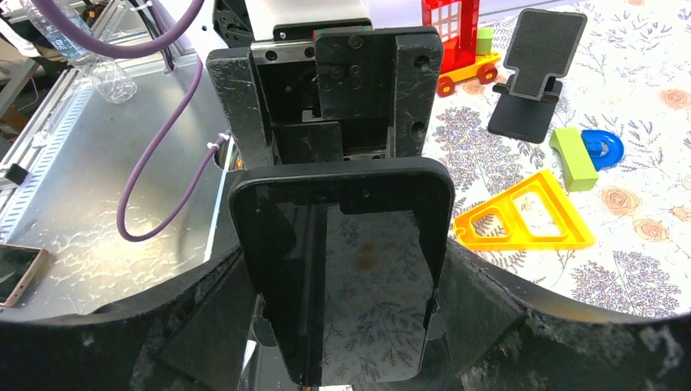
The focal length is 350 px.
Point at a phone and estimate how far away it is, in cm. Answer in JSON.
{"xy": [341, 223], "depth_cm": 11.6}
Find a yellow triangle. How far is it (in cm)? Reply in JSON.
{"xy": [577, 239], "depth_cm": 35.5}
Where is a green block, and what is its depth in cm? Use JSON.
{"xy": [565, 140], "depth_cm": 40.4}
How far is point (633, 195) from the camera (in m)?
0.377
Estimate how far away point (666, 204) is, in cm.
36.6
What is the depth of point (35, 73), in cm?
208.4
